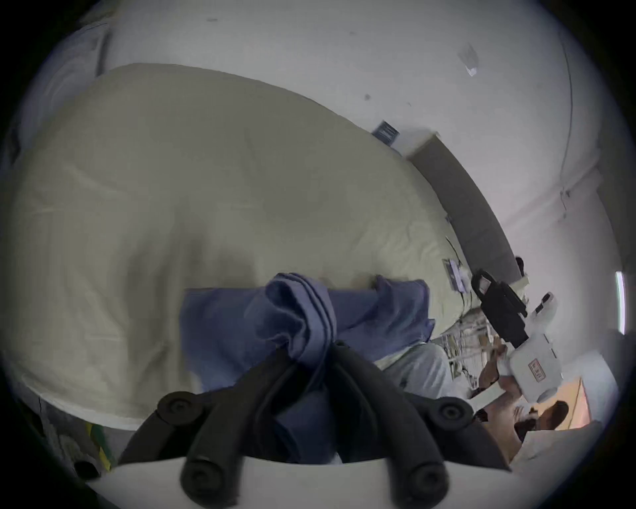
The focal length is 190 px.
Q1. How far does the camera sit from point <401, 127>?
A1. 1048 mm.

Q2. Compute the depth of point <315, 273> in camera coordinates.
A2. 294 mm.

Q3. Which one is more in the foreground, point <470, 223> or point <380, 380>?
A3. Point <380, 380>.

Q4. Please report the distance between the lens and point <384, 260>.
A4. 421 mm.

Q5. Could you estimate how far point <288, 163> is from the camera?
A5. 379 mm.

Q6. Say the depth of point <197, 124>.
A6. 285 mm.

